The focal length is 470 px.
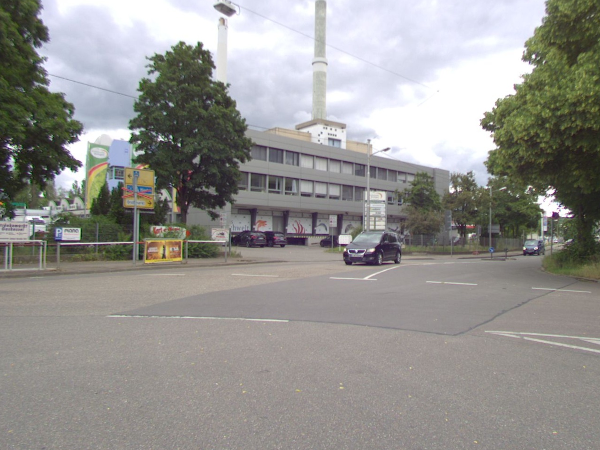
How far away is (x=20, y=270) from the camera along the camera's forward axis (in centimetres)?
1708

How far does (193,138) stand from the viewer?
25004 mm

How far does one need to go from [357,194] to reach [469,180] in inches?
621

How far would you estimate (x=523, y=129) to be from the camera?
15.6m

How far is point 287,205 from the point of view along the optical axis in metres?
55.1

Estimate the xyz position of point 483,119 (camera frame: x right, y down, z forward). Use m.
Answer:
(11.15, -6.20, 27.41)

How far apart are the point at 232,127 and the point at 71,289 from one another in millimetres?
15180

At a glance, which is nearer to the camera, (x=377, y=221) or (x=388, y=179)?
(x=377, y=221)

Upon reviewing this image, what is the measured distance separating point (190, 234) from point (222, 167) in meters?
6.22

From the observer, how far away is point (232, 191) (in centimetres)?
2656

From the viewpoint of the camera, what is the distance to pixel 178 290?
11.3 m

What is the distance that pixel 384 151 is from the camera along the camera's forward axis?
36446mm

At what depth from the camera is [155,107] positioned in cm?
2505

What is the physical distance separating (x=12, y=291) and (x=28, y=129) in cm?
1022

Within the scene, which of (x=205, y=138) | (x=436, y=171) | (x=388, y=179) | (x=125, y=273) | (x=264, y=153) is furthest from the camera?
(x=436, y=171)

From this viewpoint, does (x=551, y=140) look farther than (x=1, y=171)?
No

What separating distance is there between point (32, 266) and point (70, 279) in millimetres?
5119

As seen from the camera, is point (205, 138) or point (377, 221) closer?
point (205, 138)

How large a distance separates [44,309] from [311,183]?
5021 cm

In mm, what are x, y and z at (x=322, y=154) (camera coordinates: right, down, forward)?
(2920, -8718, 58940)

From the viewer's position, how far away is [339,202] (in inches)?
2398

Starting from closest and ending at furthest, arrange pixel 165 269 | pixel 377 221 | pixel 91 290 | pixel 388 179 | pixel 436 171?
pixel 91 290 → pixel 165 269 → pixel 377 221 → pixel 388 179 → pixel 436 171

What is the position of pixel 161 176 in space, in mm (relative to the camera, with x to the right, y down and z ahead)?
(-7023, -2432, 24481)
